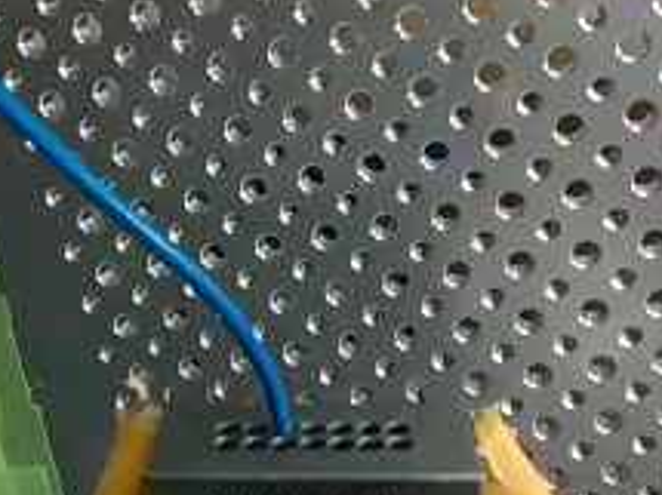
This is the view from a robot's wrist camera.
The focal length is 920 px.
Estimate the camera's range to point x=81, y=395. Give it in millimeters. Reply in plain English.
Relative to the camera, point x=81, y=395 sits at a depth of 343mm.
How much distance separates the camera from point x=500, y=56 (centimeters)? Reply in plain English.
The estimated depth of point x=500, y=56 from the camera is 28cm.
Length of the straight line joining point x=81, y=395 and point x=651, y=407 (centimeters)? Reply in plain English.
Point x=651, y=407 lies at a distance from point x=81, y=395 of about 20cm.
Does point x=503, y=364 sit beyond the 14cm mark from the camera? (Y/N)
Y
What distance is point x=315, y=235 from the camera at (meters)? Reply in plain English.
Point x=315, y=235 lies at roughly 0.31m from the camera.
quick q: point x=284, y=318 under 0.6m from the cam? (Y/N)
Y
